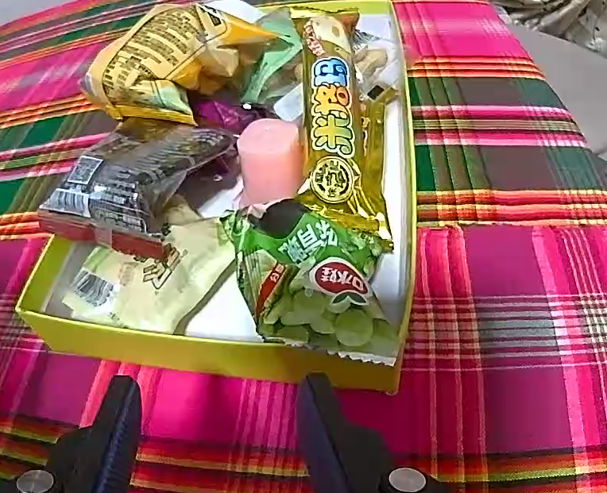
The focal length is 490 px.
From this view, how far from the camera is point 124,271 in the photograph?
192 millimetres

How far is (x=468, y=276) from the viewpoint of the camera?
19.9cm

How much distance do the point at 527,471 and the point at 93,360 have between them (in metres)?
0.178

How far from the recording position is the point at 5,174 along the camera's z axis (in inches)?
11.90

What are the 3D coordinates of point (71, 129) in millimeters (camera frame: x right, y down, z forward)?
(-170, -89, 328)

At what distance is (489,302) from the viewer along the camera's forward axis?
0.190 meters

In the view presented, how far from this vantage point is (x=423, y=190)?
236 mm

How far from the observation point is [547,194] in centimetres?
22.4

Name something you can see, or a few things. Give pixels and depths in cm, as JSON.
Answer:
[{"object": "snack-filled yellow tray", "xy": [209, 349], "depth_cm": 16.1}]

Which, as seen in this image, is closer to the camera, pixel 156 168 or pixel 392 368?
pixel 392 368

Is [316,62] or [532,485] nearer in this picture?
[532,485]

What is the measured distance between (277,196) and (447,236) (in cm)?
7.8

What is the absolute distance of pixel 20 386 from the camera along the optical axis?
0.186 meters

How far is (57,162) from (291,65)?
175 millimetres

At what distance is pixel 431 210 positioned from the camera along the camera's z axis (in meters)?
0.226

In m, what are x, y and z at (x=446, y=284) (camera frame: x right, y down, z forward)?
(0.060, 0.015, 0.198)

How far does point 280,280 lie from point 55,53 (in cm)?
44.7
